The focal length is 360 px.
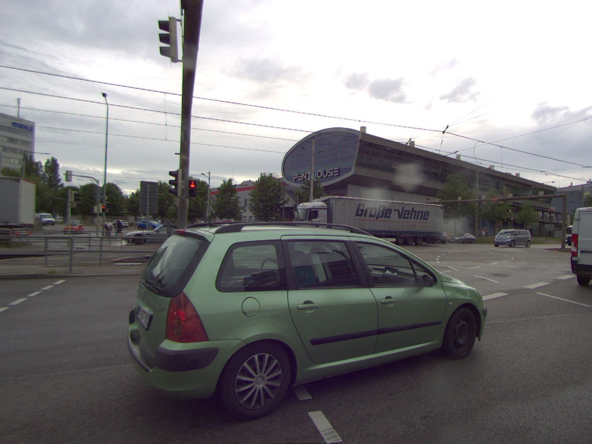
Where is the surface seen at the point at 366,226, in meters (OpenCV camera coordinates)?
(6.50, 0.45, 33.09)

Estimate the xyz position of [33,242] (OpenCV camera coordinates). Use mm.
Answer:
(-15555, 1148, 22060)

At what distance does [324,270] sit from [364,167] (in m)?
58.2

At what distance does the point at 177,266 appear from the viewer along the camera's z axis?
158 inches

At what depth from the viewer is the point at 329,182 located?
208ft

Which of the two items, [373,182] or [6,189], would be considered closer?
[6,189]

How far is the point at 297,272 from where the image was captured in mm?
3458

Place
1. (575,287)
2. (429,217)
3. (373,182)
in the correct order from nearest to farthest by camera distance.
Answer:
(575,287) → (429,217) → (373,182)

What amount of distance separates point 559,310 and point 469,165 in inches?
3162

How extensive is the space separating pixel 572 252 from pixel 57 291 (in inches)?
501

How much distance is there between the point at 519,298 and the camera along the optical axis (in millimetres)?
7937

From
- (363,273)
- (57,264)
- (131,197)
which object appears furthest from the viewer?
(131,197)

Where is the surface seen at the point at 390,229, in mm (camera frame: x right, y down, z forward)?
(9061, 672, 34632)

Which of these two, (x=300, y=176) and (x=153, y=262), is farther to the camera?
(x=300, y=176)

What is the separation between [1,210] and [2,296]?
21.7 meters

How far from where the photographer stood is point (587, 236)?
31.3 ft

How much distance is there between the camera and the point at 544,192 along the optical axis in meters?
37.2

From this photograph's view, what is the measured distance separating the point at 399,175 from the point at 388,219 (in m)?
33.6

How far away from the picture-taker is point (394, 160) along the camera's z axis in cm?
6400

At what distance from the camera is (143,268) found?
2549 millimetres

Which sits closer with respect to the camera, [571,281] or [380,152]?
[571,281]

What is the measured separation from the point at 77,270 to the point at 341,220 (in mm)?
23976

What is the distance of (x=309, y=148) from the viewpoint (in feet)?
129
